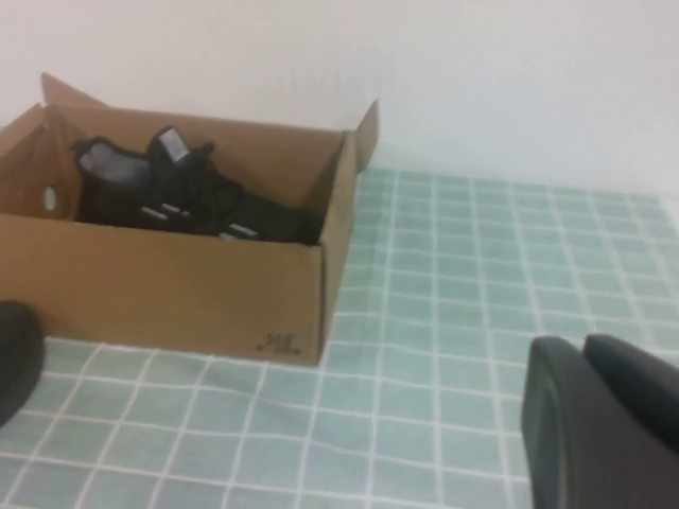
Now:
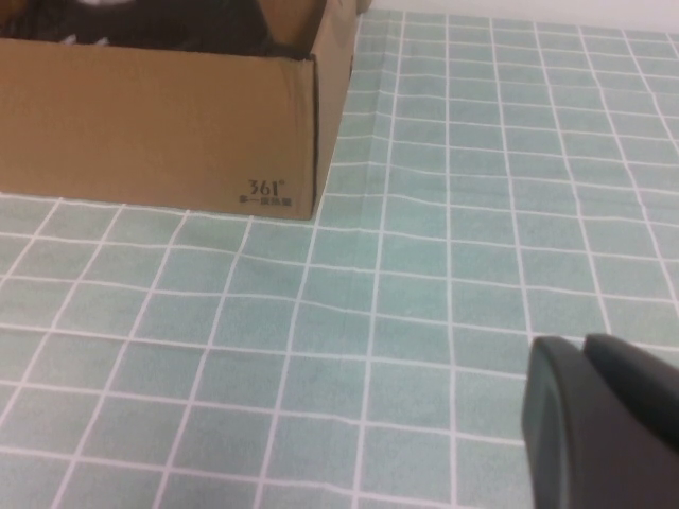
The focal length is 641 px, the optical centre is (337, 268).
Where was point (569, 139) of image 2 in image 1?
[539, 294]
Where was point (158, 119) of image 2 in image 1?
[196, 285]
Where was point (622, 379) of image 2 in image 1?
on the gripper
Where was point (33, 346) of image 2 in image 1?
[82, 481]
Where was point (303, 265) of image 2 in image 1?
[311, 409]
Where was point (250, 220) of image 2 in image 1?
[266, 365]
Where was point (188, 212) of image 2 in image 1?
[211, 357]
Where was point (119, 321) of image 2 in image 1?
[154, 460]
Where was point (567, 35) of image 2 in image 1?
[537, 197]
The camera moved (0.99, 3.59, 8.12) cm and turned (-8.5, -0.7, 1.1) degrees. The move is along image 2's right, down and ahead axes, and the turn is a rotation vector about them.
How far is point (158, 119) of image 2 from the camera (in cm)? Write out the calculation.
Match in image 1: (196, 285)
Lens distortion: small
With the camera's turn undone = (196, 285) rotated by (8.5, 0.7, -1.1) degrees = (203, 192)
Shift in y = 192 - 119 = 73 px
Pixels from centre = 192 - 268 = -76 px
Depth = (focal length * move down - pixels from centre * move ahead) / shift = (641 * 3.59 - (-76) * 8.12) / 73 = (2301.19 - (-617.12)) / 73 = 2918.31 / 73 = 40.0 cm
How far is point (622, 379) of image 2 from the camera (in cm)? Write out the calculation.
Match in image 1: it moves with the camera, so can't triangulate
Depth ~ 9.8 cm
